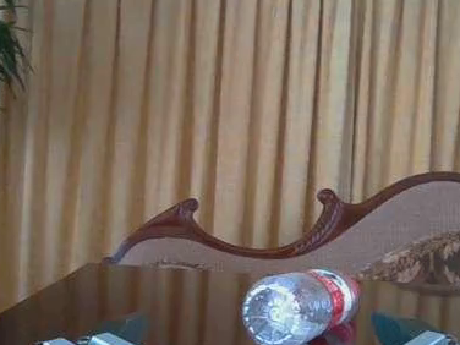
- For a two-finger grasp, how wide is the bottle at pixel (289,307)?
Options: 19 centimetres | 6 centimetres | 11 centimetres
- 6 centimetres
